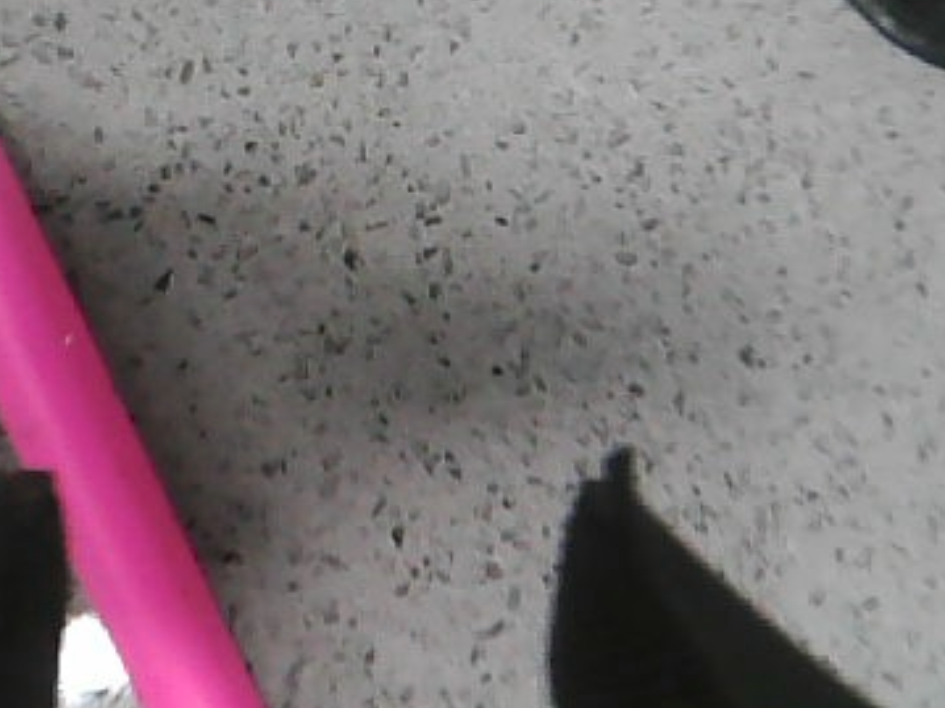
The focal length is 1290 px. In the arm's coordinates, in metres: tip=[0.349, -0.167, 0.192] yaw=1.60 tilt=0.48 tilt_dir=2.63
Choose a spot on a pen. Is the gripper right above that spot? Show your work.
Pen: pixel (75, 451)
Going straight down, the gripper lands at: (166, 439)
Gap right in the image ≈ -0.016 m
Gap up in the image ≈ 0.000 m
Image right, in the arm's axes = (cos(yaw), sin(yaw)) = (cos(1.60), sin(1.60)) = (-0.029, 1.000)
Image up, in the arm's axes = (-sin(yaw), cos(yaw)) = (-1.000, -0.029)
Move = gap right × image right + gap up × image up = -0.016 × (-0.029, 1.000) + 0.000 × (-1.000, -0.029) = (0.000, -0.016) m
Target = tip + move = (0.349, -0.167) + (0.000, -0.016) = (0.349, -0.183) m
Length of the move = √(0.000² + (-0.016)²) = 0.016 m
Lined up (within 0.02 m)? 0.016 < 0.02, so yes
